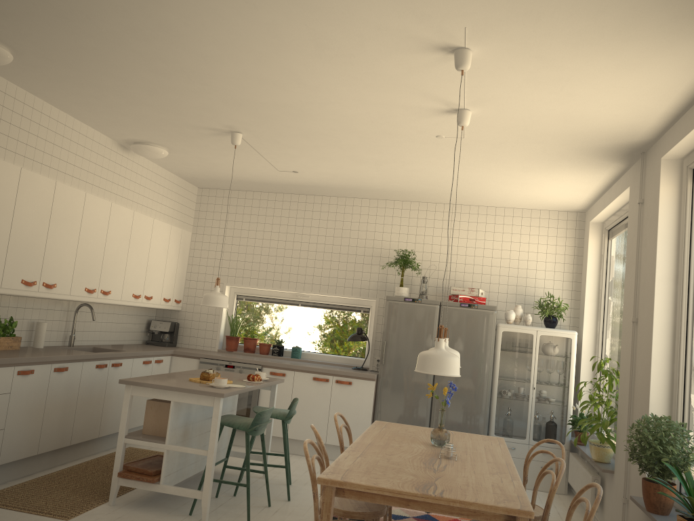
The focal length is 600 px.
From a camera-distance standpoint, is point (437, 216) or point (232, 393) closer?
point (232, 393)

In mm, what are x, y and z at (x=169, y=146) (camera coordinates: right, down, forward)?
(-1673, -1036, 5672)

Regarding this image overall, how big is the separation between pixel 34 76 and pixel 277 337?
13.1 ft

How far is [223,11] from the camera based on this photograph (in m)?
3.01

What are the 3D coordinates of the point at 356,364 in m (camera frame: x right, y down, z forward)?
(0.11, 1.26, 6.97)

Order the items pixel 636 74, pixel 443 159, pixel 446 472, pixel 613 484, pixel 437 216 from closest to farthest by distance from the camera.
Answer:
1. pixel 446 472
2. pixel 636 74
3. pixel 613 484
4. pixel 443 159
5. pixel 437 216

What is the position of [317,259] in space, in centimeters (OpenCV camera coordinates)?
(-35, 4, 708)

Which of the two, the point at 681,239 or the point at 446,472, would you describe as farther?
the point at 681,239

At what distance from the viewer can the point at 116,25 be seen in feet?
10.8

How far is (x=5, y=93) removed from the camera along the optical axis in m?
4.34

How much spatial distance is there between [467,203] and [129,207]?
3.62 meters

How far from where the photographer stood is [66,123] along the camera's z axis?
5007mm

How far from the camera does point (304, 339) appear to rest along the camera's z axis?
23.5 ft

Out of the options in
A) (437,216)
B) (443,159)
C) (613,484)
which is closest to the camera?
(613,484)

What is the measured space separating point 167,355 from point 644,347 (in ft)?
15.5

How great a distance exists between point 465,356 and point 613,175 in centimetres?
224

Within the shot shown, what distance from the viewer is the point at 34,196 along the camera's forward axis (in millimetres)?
4694

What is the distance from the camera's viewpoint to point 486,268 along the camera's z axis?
6.70 meters

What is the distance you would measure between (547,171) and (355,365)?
3.05 meters

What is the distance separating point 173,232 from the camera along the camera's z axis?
22.8ft

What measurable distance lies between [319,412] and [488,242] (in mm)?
2621

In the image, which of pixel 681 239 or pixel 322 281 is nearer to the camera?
pixel 681 239

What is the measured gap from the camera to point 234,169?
20.8 ft
